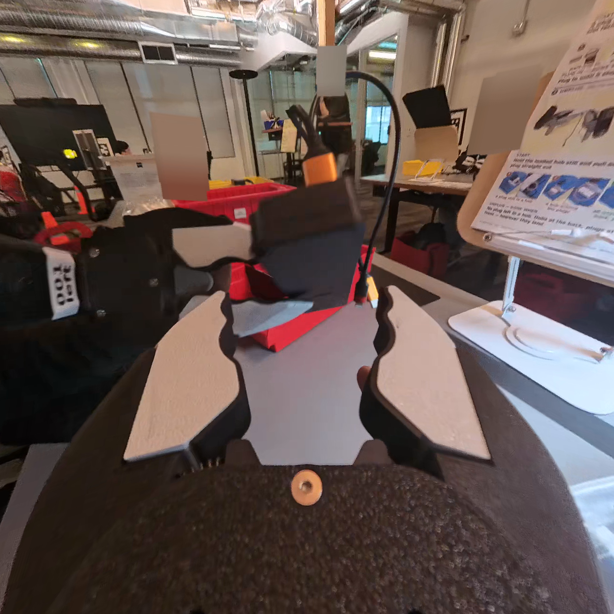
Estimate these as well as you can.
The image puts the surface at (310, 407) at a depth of 33.9 centimeters.
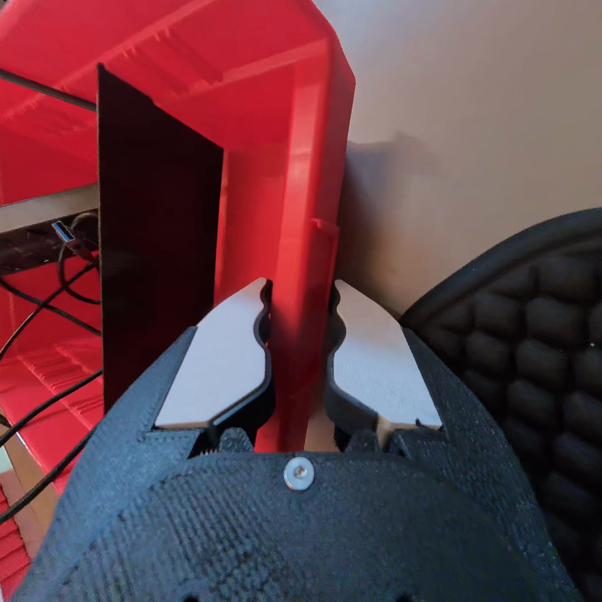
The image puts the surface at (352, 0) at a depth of 13.2 centimeters.
